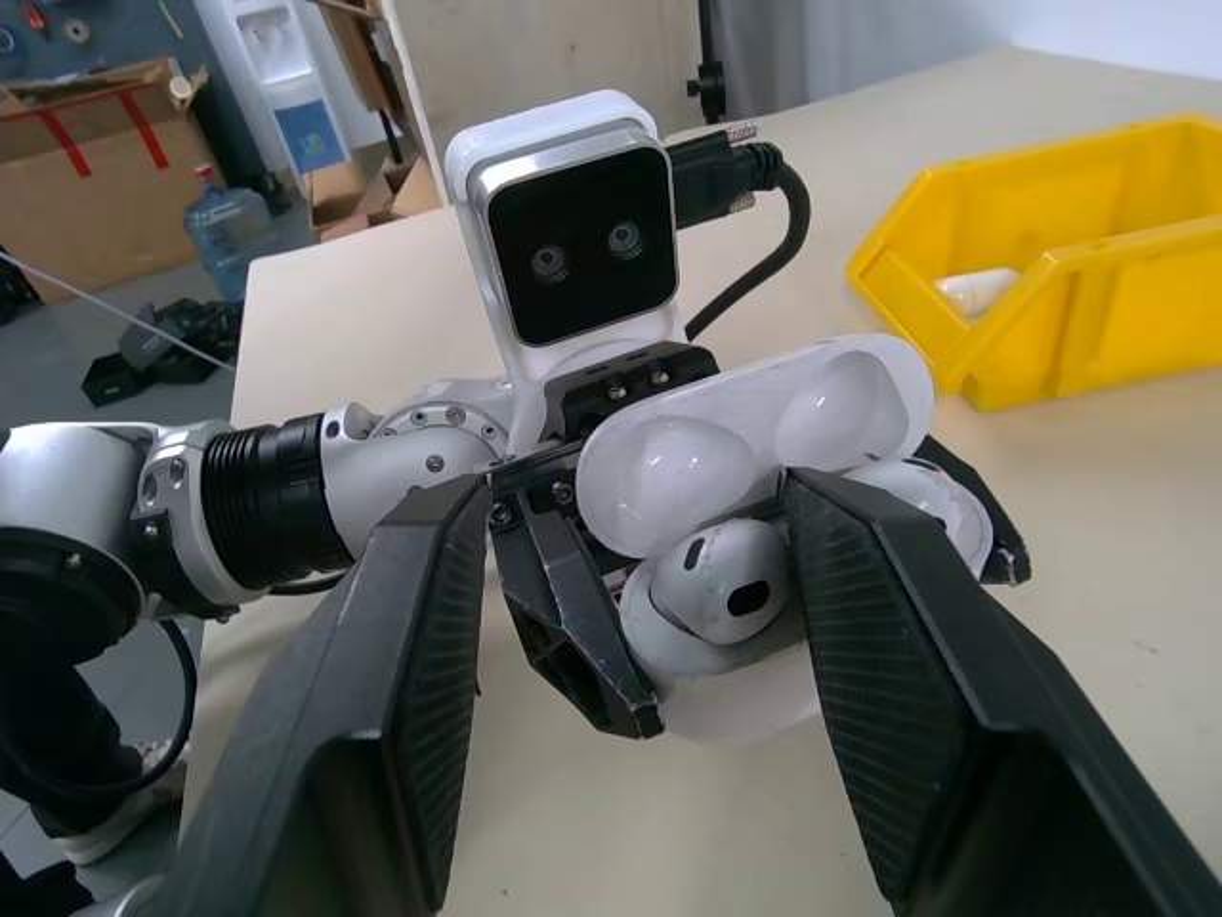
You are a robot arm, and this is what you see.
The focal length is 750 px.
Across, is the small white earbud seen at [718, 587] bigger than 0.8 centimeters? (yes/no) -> yes
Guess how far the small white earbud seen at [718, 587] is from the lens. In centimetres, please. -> 9.5 centimeters
